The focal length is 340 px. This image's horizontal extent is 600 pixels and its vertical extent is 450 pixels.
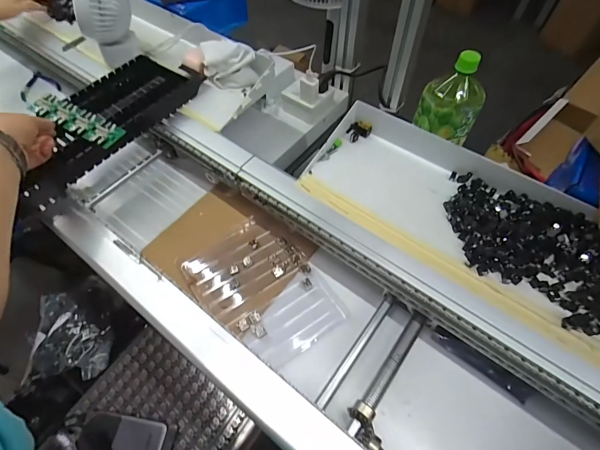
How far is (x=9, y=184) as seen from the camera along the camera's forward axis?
0.366 meters

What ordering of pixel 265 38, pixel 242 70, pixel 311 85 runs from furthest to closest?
pixel 265 38, pixel 311 85, pixel 242 70

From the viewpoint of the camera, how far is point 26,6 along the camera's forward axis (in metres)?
0.691

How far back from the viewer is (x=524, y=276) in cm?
41.9

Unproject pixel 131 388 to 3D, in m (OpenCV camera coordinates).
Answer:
(-0.294, 0.284, 0.590)

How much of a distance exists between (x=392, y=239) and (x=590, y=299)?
234 mm

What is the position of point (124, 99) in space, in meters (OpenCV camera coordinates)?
(-0.317, -0.227, 0.612)

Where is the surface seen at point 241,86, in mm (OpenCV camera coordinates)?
(-106, -255, 623)

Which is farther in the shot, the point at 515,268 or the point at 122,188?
the point at 122,188

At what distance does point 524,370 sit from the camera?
392 mm

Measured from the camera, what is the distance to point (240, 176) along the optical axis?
53.2 centimetres

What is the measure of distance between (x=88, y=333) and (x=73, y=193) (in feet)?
0.886

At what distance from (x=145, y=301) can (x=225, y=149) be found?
0.264 meters

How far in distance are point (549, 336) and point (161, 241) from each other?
55.2 centimetres

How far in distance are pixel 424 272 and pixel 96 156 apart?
0.498 meters

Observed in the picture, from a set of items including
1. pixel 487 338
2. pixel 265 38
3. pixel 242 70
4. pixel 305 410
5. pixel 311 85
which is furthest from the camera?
pixel 265 38

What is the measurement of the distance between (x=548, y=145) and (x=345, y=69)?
0.576 meters

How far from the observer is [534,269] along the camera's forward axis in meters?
0.420

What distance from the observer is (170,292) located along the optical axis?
1.393ft

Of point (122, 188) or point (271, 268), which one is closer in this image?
point (271, 268)

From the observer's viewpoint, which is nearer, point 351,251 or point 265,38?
point 351,251

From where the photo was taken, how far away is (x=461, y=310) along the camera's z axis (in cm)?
41.0

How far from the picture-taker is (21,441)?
0.264 metres
